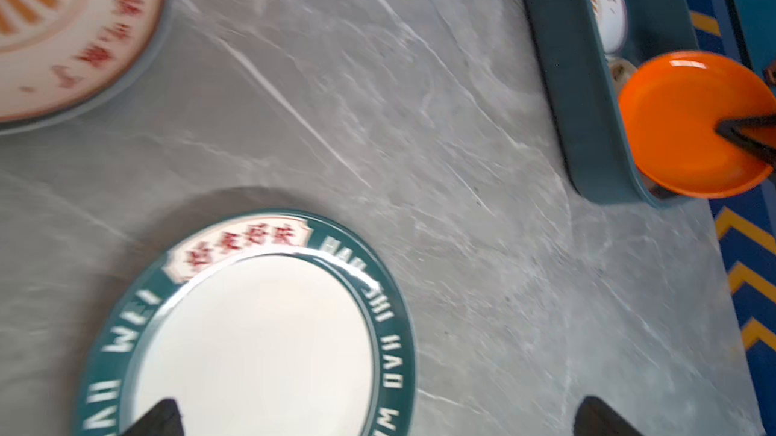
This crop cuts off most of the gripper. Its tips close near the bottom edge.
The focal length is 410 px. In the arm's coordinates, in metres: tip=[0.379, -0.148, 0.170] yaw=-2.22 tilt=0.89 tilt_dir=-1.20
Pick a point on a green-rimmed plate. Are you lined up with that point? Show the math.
Green-rimmed plate: pixel (260, 327)
Going straight down, the gripper lands at: (229, 355)
Gap right in the picture ≈ 0.015 m
Gap up in the picture ≈ 0.013 m
Picture right, in the arm's axes = (cos(yaw), sin(yaw)) = (cos(-2.22), sin(-2.22)) = (-0.605, -0.797)
Picture up, in the arm's axes = (-sin(yaw), cos(yaw)) = (0.797, -0.605)
Move = gap right × picture right + gap up × picture up = 0.015 × (-0.605, -0.797) + 0.013 × (0.797, -0.605) = (0.001, -0.020) m
Target = tip + move = (0.379, -0.148) + (0.001, -0.020) = (0.380, -0.168) m
Distance to move = √(0.001² + (-0.020)²) = 0.02002 m
Lined up (within 0.02 m)? 0.02002 ≥ 0.02, so no
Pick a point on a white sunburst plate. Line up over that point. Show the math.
White sunburst plate: pixel (23, 34)
Going straight down, the gripper lands at: (229, 355)
Gap right in the picture ≈ -0.109 m
Gap up in the picture ≈ 0.143 m
Picture right, in the arm's axes = (cos(yaw), sin(yaw)) = (cos(-2.22), sin(-2.22)) = (-0.605, -0.797)
Picture up, in the arm's axes = (-sin(yaw), cos(yaw)) = (0.797, -0.605)
Move = gap right × picture right + gap up × picture up = -0.109 × (-0.605, -0.797) + 0.143 × (0.797, -0.605) = (0.180, 0.000) m
Target = tip + move = (0.379, -0.148) + (0.180, 0.000) = (0.559, -0.148) m
Distance to move = √(0.180² + 0.000²) = 0.180 m
Lined up before moving (within 0.02 m)? 0.180 ≥ 0.02, so no
